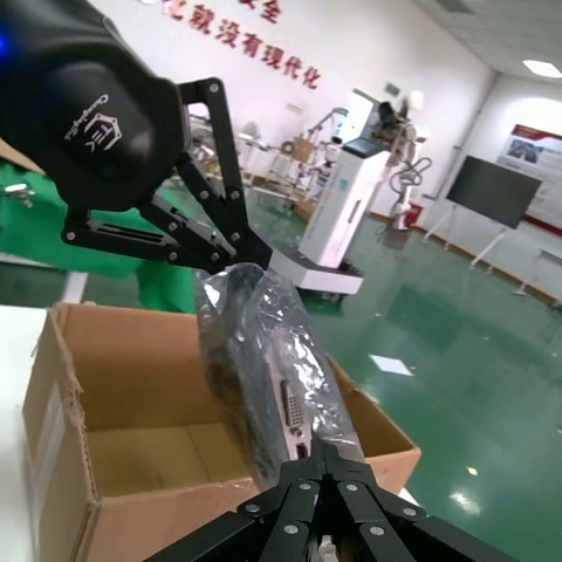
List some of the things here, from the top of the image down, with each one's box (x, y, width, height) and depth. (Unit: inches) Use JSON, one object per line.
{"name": "cardboard box", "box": [294, 137, 21, 26], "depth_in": 230.1}
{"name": "black display screen", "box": [343, 137, 43, 22], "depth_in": 122.7}
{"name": "metal rack", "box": [265, 149, 51, 50], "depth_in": 237.7}
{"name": "black display screen", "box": [447, 157, 94, 71], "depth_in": 260.7}
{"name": "cardboard box", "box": [294, 200, 23, 22], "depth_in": 228.2}
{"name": "cardboard box", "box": [23, 304, 397, 258], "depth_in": 20.9}

